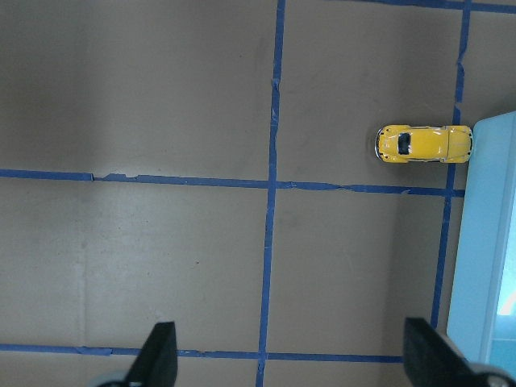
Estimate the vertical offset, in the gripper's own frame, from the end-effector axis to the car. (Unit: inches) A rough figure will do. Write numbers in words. Up by three inches
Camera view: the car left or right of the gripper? Right
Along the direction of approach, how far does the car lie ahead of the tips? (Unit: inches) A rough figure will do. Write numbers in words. Twelve inches
